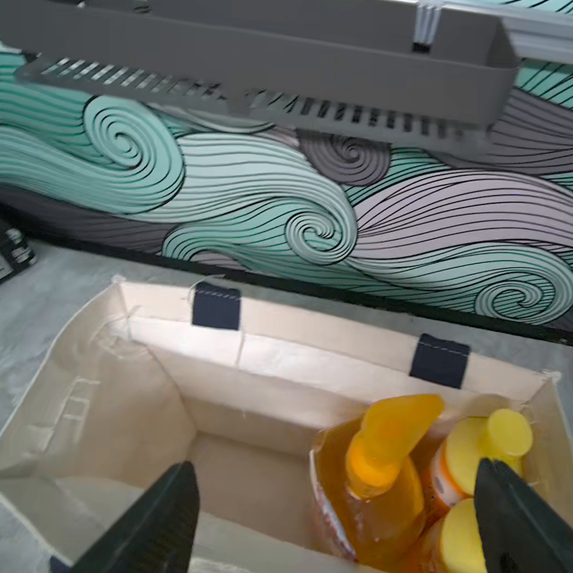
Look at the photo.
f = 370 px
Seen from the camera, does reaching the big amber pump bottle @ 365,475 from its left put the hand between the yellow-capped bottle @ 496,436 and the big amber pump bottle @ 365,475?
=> no
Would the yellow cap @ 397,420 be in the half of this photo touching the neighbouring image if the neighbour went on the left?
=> no
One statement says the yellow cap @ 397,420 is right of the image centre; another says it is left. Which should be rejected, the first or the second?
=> the second
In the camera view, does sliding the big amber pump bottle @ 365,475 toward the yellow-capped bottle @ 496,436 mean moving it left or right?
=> right
